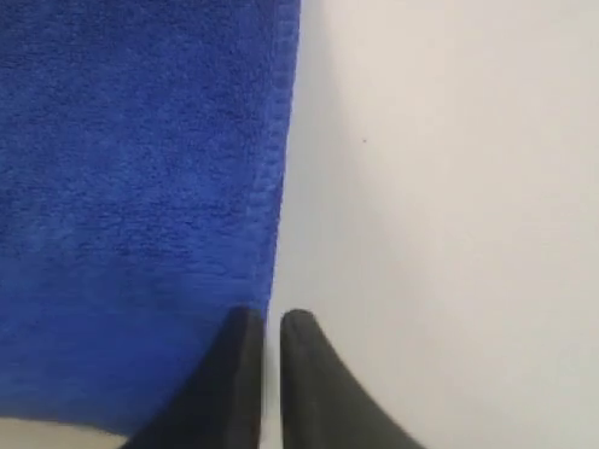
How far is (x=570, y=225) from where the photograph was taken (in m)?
0.16

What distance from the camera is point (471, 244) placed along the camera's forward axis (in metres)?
0.16

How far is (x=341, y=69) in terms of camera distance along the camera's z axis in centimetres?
16.6

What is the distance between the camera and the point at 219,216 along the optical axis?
152mm

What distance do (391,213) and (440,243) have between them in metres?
0.01

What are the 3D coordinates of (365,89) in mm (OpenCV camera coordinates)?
(18, -37, 165)

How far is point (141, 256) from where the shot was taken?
0.495 feet

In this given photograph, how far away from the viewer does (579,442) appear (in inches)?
6.27

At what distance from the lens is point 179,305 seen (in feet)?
0.49

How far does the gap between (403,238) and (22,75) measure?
0.367ft

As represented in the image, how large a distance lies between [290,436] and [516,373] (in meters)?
0.08

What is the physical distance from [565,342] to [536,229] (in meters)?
0.03

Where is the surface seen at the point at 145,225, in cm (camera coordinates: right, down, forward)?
(-4.0, 0.0, 15.1)

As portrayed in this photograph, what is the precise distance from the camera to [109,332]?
15.0 centimetres

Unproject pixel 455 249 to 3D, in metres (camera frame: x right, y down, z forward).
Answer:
(0.042, 0.007, 0.164)

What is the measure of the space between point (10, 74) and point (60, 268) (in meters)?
0.05

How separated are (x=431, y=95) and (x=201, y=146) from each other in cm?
6.3

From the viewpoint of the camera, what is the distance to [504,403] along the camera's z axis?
16.3 cm
